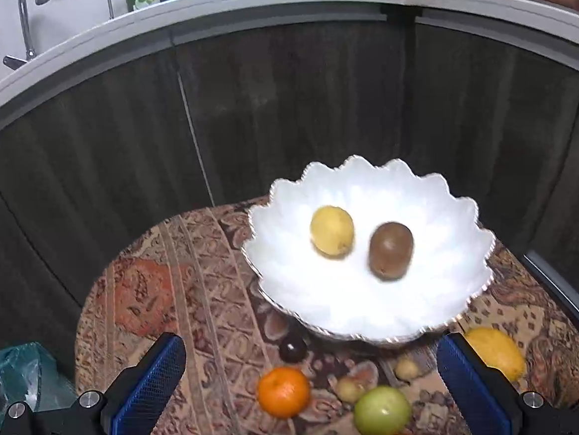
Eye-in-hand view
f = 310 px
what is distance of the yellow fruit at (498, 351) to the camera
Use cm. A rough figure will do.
24 centimeters.

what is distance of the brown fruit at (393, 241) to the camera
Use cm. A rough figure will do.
32 centimeters.

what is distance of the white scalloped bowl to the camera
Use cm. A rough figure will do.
34 centimeters.

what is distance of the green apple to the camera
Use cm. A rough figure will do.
22 centimeters.

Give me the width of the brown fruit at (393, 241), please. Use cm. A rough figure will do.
5 centimeters.

